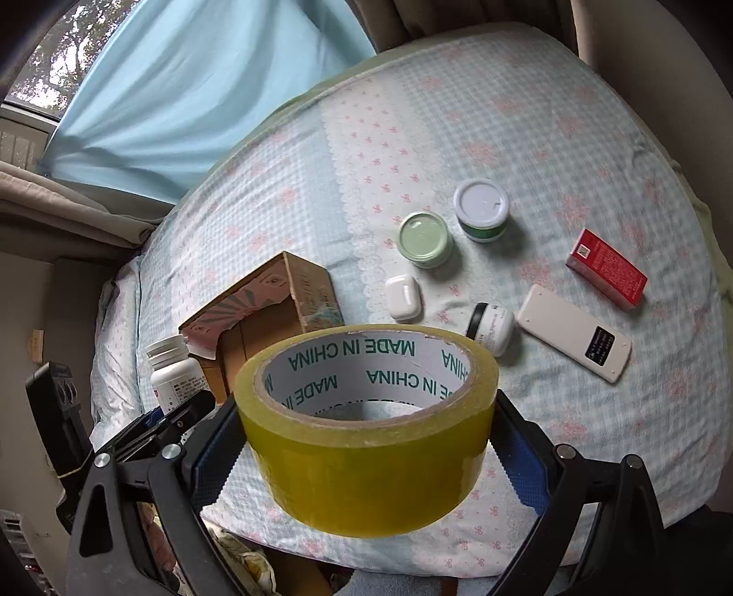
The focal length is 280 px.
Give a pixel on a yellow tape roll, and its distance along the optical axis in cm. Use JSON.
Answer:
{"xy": [366, 436], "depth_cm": 6.6}

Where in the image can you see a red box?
(606,267)

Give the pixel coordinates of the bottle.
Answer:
(176,372)

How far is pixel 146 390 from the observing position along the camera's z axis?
704mm

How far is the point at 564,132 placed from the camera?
23.7 cm

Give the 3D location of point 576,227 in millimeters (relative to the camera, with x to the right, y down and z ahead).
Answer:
(229, -86, 238)

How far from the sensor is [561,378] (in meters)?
0.24

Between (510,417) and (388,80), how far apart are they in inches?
19.79

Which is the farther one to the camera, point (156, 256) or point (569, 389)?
point (156, 256)

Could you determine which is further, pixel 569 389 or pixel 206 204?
pixel 206 204

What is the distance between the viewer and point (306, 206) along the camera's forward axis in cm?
42.7

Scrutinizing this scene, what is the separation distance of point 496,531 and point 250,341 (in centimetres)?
47.6

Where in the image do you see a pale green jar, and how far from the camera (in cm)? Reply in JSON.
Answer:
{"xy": [423, 238], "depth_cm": 29.9}

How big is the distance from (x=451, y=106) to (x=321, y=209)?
25.1 cm

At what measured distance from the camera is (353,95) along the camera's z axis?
1.304 feet

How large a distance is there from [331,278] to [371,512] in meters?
0.34

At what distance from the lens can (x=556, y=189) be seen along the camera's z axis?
249mm

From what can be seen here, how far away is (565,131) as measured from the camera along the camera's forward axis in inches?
9.29

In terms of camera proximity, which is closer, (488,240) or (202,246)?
(488,240)

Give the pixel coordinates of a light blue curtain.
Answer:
(183,91)

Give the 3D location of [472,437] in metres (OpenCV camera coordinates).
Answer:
(0.031, 0.040, 0.074)

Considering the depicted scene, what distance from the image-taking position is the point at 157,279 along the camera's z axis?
0.73 m

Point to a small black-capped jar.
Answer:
(493, 328)
